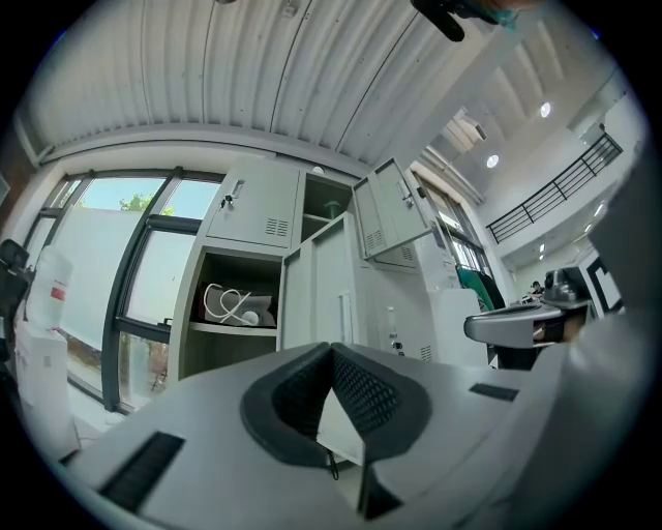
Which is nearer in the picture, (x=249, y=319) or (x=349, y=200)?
(x=249, y=319)

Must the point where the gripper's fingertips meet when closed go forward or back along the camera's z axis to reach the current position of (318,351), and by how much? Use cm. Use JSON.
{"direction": "back", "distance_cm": 1.9}

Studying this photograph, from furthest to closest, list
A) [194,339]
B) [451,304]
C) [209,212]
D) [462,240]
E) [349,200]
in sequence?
[462,240], [349,200], [451,304], [209,212], [194,339]

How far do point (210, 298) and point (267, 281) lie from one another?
0.248 m

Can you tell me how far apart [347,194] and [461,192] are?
240.44 inches

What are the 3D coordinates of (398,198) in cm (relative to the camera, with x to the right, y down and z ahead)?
(25.9, -23.5, 53.3)

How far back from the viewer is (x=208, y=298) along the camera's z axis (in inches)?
13.59

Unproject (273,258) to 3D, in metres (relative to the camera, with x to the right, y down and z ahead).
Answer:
(-0.167, -0.009, 0.452)

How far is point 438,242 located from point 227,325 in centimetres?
224.9

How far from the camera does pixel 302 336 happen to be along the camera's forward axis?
30.8cm

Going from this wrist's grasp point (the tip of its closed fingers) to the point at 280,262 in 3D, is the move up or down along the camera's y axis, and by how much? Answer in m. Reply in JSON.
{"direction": "up", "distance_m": 0.049}

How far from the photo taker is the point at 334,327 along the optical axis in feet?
0.872

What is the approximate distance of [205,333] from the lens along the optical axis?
41.8 centimetres

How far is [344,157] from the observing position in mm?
1557

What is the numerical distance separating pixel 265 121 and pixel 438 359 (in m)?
2.164

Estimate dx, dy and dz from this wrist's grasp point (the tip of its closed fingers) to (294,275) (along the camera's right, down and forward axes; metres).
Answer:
(-0.100, -0.014, 0.295)

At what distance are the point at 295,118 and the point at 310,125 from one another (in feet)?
0.551

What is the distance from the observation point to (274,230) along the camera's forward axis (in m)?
0.480

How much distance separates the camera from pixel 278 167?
24.18 inches

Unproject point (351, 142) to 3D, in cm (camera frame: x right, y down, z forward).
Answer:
(23.4, -127.4, 143.3)

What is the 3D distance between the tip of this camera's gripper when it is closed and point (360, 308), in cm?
12.9

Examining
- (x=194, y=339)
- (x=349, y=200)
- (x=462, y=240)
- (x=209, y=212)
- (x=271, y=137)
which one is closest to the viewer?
(x=194, y=339)

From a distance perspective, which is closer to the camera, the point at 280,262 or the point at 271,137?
the point at 280,262

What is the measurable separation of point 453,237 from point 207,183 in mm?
4339

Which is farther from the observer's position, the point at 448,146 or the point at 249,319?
the point at 448,146

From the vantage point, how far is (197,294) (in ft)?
1.158

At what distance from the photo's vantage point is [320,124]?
1.250 m
